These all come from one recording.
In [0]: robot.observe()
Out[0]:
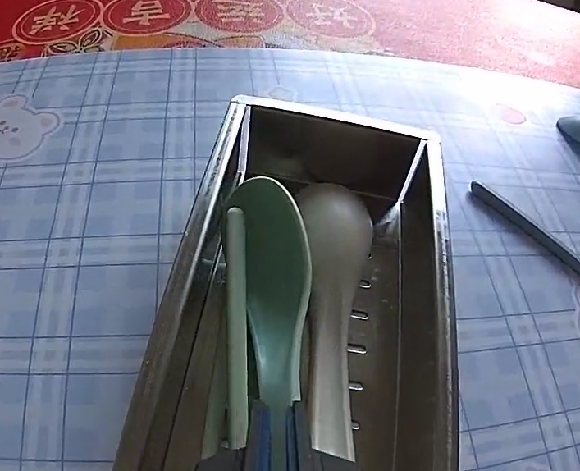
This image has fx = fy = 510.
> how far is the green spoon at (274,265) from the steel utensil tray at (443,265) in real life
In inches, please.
Approx. 2.4 inches.
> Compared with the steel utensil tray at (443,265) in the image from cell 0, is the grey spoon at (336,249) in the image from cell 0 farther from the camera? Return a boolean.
True
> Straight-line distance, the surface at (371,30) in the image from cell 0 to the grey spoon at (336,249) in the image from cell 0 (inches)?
Approx. 9.7 inches.
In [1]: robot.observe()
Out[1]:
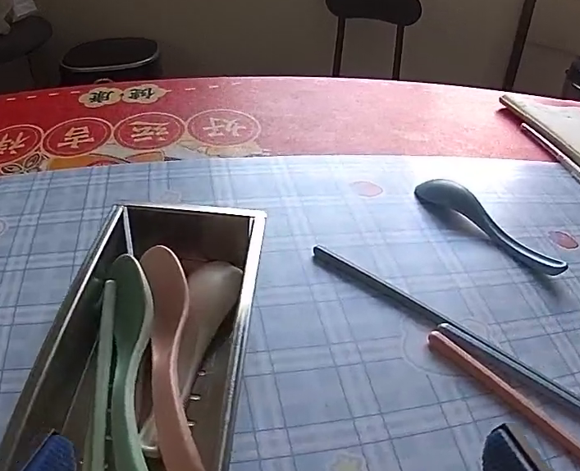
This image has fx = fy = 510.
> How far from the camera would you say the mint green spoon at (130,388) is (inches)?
Approx. 8.6 inches.
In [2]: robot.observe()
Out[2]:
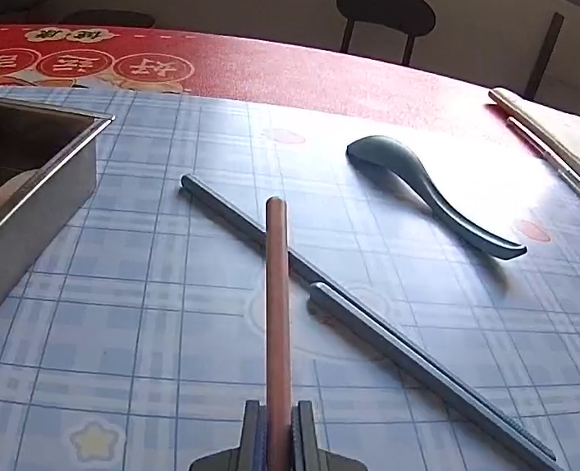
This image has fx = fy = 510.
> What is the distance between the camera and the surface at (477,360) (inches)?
Approx. 8.2 inches.
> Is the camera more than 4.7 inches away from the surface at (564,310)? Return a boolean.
True
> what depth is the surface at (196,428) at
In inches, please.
Approx. 6.1 inches.
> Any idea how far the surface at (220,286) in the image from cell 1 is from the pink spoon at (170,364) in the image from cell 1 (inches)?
Approx. 2.8 inches.
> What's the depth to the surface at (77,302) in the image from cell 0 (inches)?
Approx. 7.6 inches.
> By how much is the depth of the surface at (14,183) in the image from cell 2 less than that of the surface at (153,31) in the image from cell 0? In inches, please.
5.0 inches.
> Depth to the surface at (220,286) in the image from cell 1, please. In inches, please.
Approx. 11.4 inches.
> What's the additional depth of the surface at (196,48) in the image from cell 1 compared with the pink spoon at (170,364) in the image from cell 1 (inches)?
Approx. 39.6 inches.
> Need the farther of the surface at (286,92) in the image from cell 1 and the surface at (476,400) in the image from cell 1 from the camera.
The surface at (286,92) in the image from cell 1.
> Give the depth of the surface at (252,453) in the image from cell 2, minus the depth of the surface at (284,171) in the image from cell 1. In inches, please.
-13.3 inches.
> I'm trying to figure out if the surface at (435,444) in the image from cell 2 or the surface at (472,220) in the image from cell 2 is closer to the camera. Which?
The surface at (435,444) in the image from cell 2.
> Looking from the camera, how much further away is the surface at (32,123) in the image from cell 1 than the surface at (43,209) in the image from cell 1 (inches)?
Approx. 4.6 inches.
